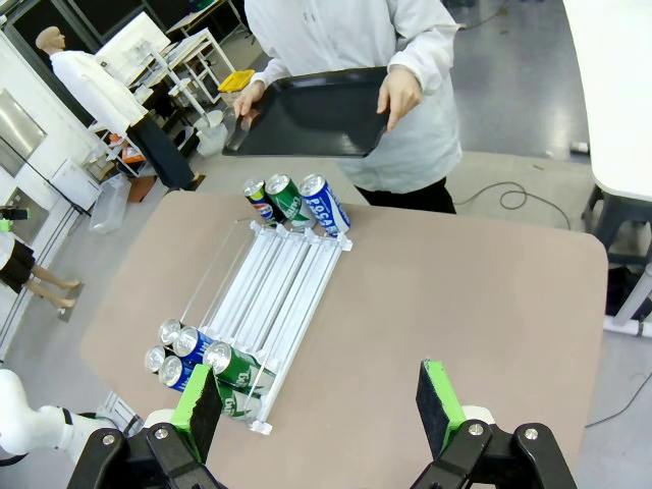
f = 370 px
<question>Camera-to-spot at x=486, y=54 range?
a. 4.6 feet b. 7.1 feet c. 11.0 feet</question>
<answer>b.</answer>
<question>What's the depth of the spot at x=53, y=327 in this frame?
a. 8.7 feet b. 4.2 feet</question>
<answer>a.</answer>
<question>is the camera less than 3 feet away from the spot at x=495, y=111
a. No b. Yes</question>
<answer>a.</answer>
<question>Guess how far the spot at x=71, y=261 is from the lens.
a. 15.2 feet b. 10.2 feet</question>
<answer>b.</answer>
